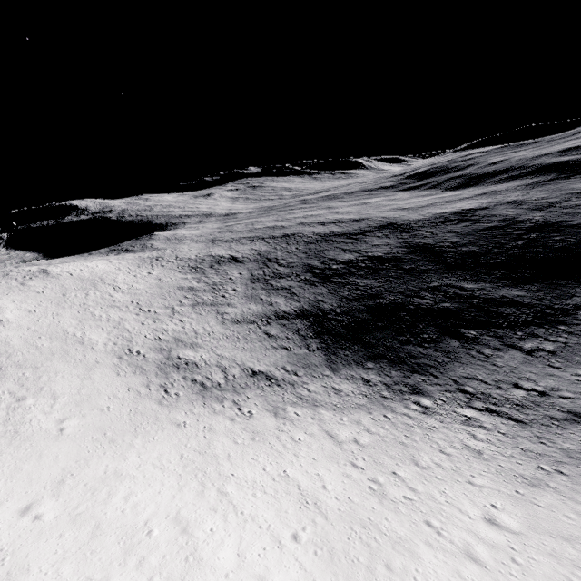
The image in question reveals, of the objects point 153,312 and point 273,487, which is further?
point 153,312

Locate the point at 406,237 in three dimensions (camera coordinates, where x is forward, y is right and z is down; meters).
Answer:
(66.94, 26.67, -12.24)

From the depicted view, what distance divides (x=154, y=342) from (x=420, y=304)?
37.4m

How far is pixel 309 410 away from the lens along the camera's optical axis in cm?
2873

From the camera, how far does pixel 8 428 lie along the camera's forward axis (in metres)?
22.0

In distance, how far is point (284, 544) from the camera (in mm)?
14695

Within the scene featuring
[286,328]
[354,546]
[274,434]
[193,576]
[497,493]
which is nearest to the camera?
[193,576]

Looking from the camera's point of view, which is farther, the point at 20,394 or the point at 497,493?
the point at 20,394

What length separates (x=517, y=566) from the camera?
13531 mm

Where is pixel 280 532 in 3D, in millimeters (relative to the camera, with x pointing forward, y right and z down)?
(15438, -555, 12857)

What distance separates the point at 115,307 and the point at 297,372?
97.7ft

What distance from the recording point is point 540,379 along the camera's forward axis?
27031 mm

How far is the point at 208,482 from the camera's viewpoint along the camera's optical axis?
19.4 metres

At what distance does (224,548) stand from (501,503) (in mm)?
16147

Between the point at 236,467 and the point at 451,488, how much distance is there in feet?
47.4

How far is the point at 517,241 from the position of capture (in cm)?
5131

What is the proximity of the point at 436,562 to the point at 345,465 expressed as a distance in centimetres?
794

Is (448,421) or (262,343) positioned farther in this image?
(262,343)

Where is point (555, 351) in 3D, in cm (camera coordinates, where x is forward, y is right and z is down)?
(2941, 2679, 620)

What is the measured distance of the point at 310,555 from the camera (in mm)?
14086

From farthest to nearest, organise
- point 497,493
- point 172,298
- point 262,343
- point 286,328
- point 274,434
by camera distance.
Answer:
point 172,298
point 286,328
point 262,343
point 274,434
point 497,493

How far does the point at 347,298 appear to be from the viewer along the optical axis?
48.6 metres

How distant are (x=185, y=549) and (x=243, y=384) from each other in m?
18.3
